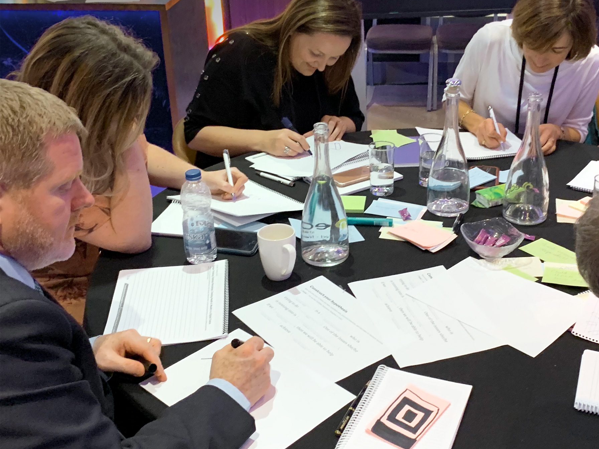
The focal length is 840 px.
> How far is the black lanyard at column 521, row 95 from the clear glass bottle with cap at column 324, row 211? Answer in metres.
That's roughly 0.94 meters.
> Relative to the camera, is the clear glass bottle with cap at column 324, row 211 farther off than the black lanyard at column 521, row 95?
Nope
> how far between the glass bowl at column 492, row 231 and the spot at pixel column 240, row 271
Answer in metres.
Around 0.48 meters.
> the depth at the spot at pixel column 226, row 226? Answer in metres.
About 1.66 meters.
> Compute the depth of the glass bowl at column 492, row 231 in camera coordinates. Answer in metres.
I'd estimate 1.62 meters.
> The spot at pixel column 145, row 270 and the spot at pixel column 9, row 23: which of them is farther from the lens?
Looks like the spot at pixel column 9, row 23.
